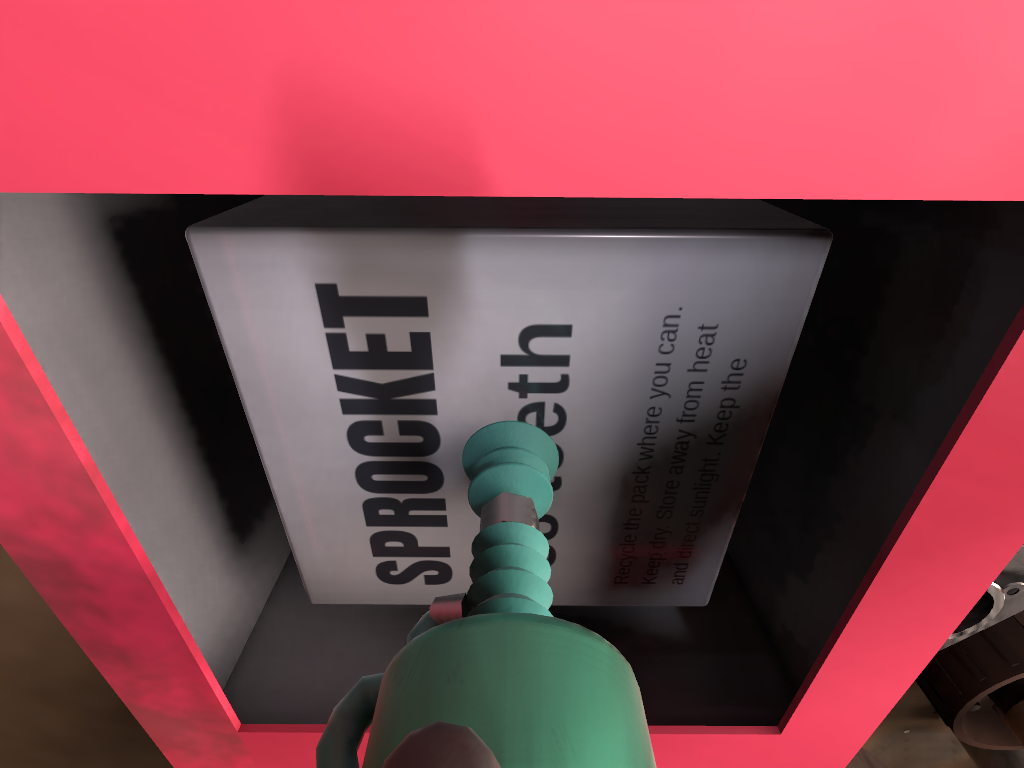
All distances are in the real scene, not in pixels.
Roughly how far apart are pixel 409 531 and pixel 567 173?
0.361 feet

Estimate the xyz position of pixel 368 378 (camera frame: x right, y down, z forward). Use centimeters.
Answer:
(-3.3, -0.1, 11.2)

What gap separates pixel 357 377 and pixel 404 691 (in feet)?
0.224

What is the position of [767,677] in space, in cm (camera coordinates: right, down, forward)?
(8.9, 10.2, 16.8)

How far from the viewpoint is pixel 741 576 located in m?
0.202

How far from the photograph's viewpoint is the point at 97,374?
11.3 centimetres

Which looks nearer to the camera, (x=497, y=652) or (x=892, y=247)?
(x=497, y=652)

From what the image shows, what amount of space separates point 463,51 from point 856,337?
0.134m

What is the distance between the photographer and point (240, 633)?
0.173 m

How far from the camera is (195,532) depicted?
0.486ft

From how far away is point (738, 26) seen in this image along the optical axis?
0.172 feet

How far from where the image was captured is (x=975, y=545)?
9.4 cm

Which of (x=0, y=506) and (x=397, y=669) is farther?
(x=0, y=506)

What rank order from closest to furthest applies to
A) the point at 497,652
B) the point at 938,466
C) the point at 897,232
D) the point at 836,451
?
the point at 497,652, the point at 938,466, the point at 897,232, the point at 836,451

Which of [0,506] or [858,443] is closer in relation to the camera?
[0,506]

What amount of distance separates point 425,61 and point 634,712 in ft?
0.275

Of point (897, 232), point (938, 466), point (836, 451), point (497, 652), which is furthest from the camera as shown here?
point (836, 451)

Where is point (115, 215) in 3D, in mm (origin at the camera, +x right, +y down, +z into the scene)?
(-97, -41, 117)

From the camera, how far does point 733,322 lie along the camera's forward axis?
105 mm

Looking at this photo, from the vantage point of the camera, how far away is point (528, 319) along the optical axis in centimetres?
10.4

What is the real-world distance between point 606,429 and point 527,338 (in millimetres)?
32

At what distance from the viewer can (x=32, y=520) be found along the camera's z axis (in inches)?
3.58

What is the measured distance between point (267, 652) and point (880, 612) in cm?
18.8
